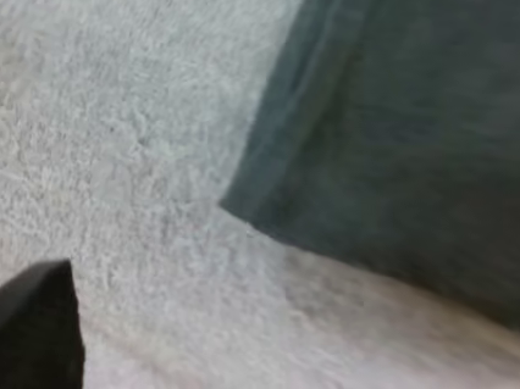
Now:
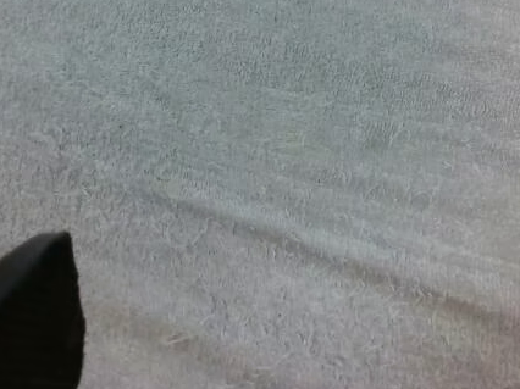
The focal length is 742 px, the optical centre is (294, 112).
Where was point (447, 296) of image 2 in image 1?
out of view
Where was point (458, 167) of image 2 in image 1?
out of view
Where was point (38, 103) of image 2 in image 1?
[105, 52]
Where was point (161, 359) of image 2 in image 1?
out of view
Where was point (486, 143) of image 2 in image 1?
out of view
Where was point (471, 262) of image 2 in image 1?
out of view
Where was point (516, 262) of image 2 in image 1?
out of view
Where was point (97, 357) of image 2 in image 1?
out of view
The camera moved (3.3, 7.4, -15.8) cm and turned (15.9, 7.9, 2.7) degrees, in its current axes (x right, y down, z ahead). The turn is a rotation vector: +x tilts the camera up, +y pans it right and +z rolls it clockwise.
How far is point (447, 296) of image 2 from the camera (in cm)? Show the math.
Same point in image 1: out of view, so can't triangulate
Estimated depth ≈ 38.7 cm
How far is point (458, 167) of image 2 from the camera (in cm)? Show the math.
Same point in image 1: out of view, so can't triangulate
Estimated depth ≈ 41.3 cm
